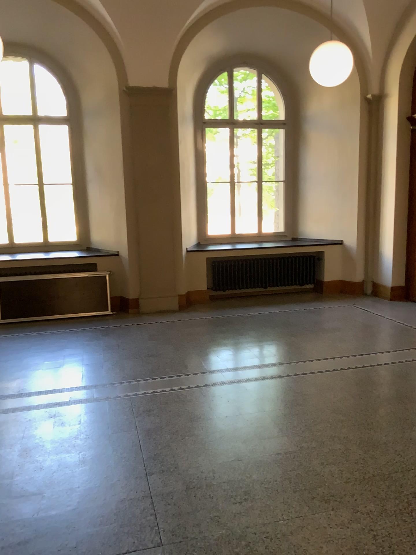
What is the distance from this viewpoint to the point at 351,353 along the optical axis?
4.84 meters

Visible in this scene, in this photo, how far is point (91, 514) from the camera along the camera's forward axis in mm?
2449

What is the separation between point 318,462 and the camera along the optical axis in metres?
2.88

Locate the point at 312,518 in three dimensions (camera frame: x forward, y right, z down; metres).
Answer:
(2.38, 0.54, 1.27)

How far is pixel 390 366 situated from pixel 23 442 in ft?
10.7

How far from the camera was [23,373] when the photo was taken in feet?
14.7

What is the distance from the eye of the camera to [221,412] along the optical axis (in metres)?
3.60

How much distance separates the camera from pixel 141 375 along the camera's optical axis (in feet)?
14.6

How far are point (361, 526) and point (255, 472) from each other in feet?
2.22

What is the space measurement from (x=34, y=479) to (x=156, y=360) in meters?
2.18

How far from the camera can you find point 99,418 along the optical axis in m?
3.54

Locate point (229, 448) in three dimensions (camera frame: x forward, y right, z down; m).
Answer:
(3.05, 0.15, 1.17)

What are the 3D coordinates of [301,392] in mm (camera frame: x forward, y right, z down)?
(3920, 800, 1028)

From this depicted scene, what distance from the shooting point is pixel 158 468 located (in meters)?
2.85

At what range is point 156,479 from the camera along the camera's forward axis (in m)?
2.74
